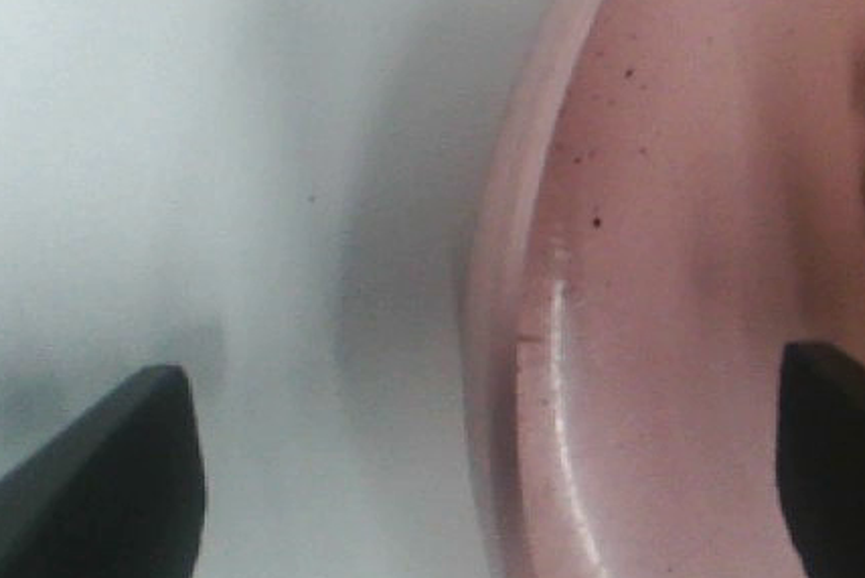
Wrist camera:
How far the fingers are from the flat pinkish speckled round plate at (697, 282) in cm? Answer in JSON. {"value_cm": 5.7}
